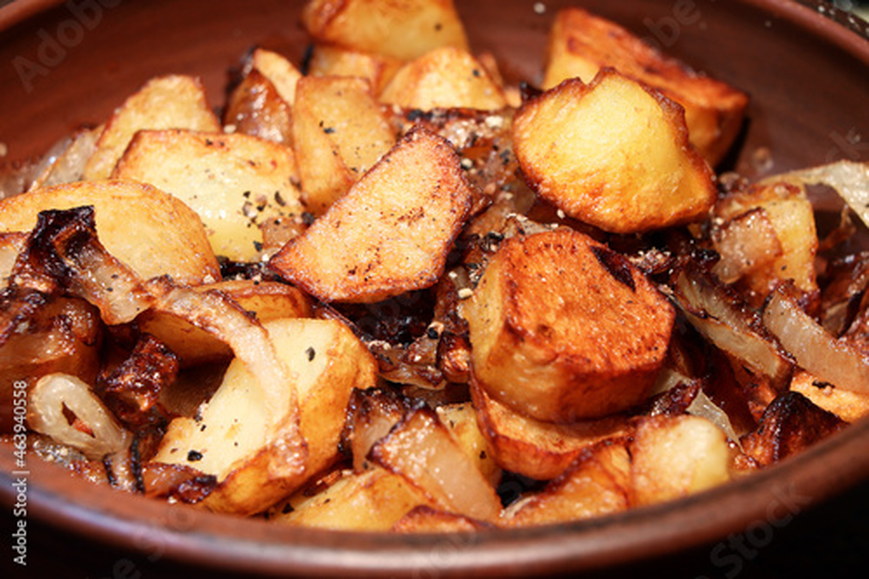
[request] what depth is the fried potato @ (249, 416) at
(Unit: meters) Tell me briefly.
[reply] That's 0.220 meters.
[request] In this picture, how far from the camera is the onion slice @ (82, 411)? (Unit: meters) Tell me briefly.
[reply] It's about 0.222 meters away.
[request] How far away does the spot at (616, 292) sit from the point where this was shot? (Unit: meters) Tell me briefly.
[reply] Looks like 0.230 meters.
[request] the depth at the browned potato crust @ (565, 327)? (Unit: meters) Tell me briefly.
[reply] 0.218 meters, roughly.
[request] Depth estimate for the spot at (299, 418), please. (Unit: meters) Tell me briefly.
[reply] 0.216 meters.
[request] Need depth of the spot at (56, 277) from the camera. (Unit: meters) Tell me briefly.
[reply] Roughly 0.225 meters.
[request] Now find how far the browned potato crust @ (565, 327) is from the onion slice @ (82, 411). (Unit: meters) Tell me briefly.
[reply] roughly 0.090 meters
